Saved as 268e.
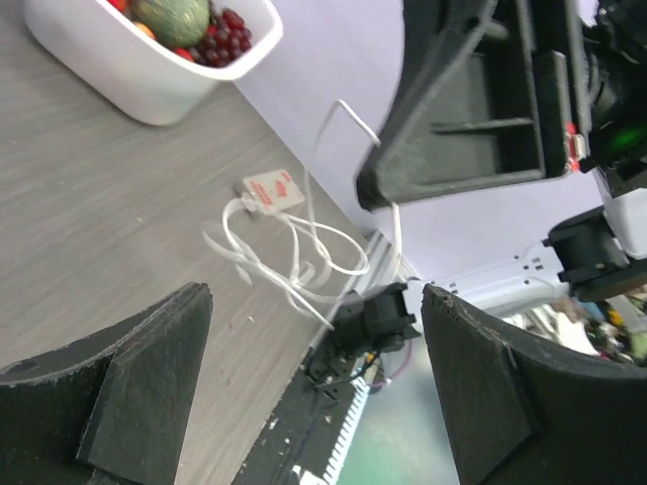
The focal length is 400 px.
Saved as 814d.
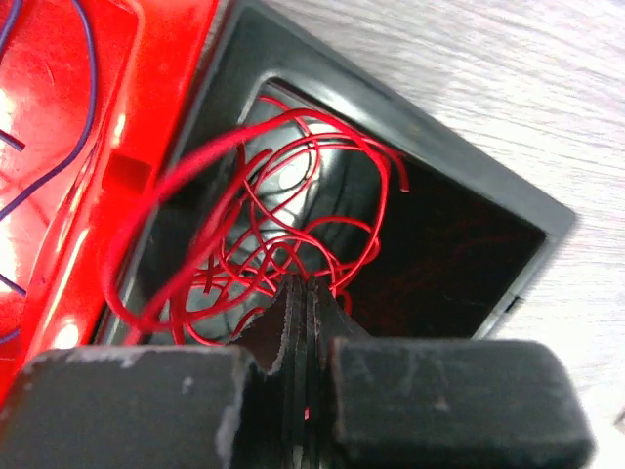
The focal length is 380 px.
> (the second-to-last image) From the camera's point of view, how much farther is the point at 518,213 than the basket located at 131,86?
0.249m
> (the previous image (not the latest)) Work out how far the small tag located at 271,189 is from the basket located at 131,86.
0.248m
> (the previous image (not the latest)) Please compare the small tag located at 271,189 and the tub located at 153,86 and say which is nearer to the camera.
the tub
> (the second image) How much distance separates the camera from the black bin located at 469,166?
0.093m
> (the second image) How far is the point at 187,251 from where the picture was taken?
0.078m
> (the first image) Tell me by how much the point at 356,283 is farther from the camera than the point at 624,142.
0.504m
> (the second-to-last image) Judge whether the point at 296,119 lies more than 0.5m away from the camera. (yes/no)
yes
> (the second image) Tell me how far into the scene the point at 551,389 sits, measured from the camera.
0.032m
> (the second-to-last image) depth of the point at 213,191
0.605m
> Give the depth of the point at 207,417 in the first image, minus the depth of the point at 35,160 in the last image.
0.318m
